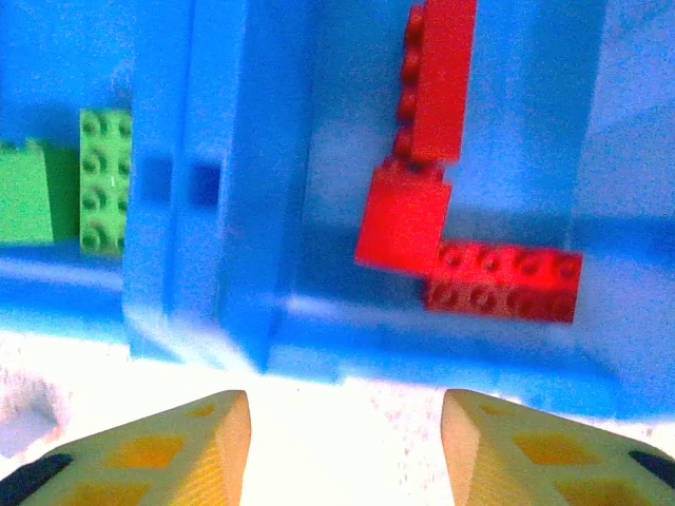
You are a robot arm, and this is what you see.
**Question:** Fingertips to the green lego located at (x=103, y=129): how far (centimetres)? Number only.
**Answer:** 16.1

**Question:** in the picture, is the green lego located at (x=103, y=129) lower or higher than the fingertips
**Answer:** higher

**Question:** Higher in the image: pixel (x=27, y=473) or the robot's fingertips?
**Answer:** the robot's fingertips

